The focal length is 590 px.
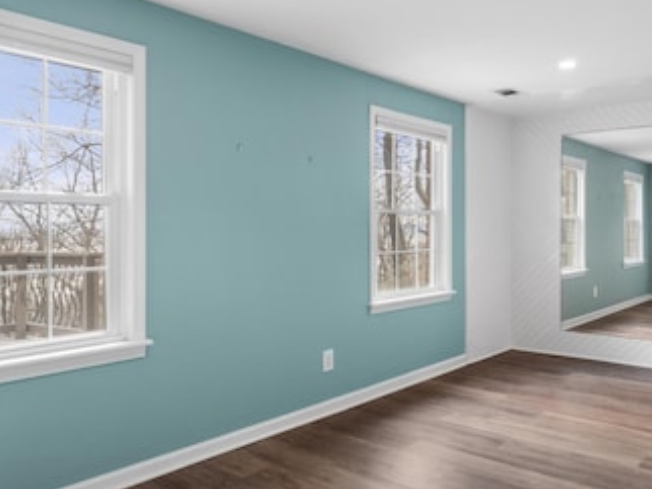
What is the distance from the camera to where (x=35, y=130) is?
2926 millimetres

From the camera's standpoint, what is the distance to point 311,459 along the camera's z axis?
3.26 metres

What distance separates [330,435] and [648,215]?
5.07 m

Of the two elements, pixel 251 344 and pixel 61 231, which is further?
pixel 251 344

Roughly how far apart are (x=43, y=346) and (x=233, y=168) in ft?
4.22

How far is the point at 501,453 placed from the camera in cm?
319

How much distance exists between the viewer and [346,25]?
132 inches

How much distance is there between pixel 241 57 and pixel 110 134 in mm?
882

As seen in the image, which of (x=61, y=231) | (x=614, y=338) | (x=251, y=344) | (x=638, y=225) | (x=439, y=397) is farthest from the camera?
(x=638, y=225)

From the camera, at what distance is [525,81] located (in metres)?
4.39

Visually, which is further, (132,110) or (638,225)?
(638,225)

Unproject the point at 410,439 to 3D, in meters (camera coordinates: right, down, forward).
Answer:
(0.52, 1.15, 3.47)

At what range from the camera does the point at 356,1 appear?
9.82ft

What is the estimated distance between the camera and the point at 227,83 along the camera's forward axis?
3479mm

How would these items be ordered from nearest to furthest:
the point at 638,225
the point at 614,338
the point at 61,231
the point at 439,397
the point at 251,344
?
the point at 61,231 < the point at 251,344 < the point at 439,397 < the point at 614,338 < the point at 638,225

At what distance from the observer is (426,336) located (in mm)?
4832

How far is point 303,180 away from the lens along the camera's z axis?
3.89m

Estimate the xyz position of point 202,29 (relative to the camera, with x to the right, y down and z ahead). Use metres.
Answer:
(-0.65, -1.19, 3.39)

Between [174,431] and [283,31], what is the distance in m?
2.30

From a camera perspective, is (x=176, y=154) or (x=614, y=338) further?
(x=614, y=338)

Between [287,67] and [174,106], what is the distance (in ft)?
2.80

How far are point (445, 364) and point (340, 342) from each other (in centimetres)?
132

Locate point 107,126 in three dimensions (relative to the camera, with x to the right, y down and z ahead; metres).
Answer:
(-1.05, -0.59, 3.14)
